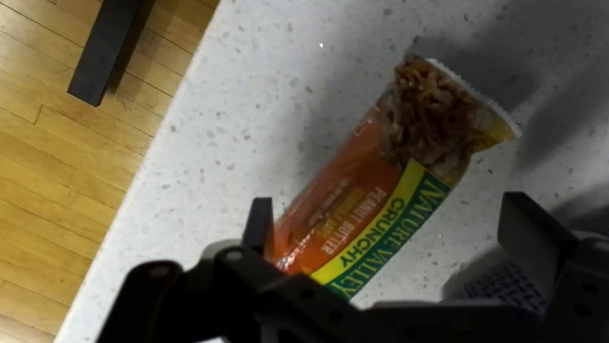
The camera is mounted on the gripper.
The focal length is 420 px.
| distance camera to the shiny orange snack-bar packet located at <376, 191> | 0.148 metres |
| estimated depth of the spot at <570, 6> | 0.155 metres |
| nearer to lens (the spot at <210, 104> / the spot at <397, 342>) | The spot at <397, 342> |
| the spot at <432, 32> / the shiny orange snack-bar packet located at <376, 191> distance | 0.066 metres |
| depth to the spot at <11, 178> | 1.071 metres |
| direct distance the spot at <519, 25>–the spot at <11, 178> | 1.228 metres |
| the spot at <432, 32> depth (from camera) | 0.161 metres |
